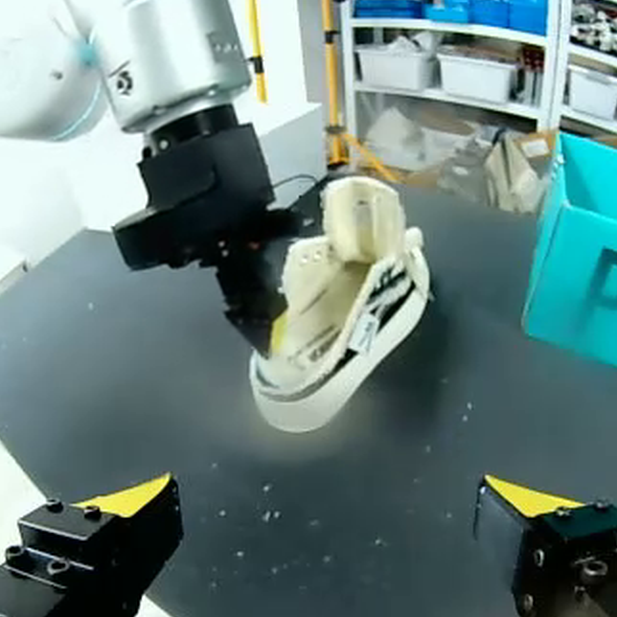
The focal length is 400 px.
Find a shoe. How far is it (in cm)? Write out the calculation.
Location: (349, 340)
Opposite edges: (270, 422), (401, 208)
Size in the image = √((401 − 270)² + (422 − 208)²) = 251 px
Physical size ≈ 21.3 cm
Distance = focal length × physical size / size in the image = 400 × 21.3 / 251 = 33.9 cm
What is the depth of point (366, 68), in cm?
194.6
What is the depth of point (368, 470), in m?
0.307
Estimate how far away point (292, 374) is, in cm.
32.6
